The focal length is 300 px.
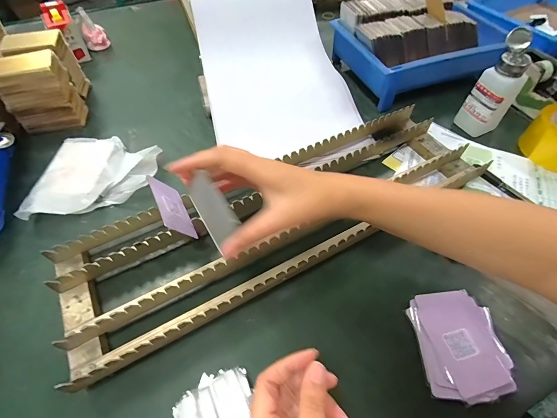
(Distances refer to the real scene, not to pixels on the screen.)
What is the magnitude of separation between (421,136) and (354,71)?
200 millimetres

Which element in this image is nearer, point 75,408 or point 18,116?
point 75,408

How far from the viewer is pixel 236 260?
0.35m

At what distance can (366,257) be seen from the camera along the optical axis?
0.38 m

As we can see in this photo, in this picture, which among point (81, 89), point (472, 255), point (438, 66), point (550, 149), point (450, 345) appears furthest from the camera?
point (81, 89)

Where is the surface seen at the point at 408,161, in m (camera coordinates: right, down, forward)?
(0.209, -0.077, 0.482)

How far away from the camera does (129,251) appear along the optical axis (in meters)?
0.34

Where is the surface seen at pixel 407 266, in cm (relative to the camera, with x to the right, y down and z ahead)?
(16.1, 7.1, 37.3)

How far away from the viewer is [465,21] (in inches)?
20.70

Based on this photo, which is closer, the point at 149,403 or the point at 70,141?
the point at 149,403

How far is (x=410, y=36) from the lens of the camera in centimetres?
51.7

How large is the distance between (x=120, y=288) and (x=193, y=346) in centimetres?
12.0

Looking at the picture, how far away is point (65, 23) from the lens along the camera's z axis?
0.60 metres

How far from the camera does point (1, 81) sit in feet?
1.48

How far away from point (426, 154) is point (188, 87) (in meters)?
0.46

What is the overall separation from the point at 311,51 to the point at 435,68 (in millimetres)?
233

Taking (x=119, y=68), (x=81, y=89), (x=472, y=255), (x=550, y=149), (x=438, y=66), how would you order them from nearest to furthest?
(x=472, y=255) → (x=550, y=149) → (x=438, y=66) → (x=81, y=89) → (x=119, y=68)

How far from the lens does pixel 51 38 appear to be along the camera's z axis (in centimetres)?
52.2

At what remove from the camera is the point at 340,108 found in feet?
1.82

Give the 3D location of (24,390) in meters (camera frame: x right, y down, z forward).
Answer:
(-0.253, 0.180, 0.297)

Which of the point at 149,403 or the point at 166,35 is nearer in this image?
the point at 149,403

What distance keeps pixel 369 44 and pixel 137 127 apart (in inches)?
16.84

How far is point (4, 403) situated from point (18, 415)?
0.02 meters
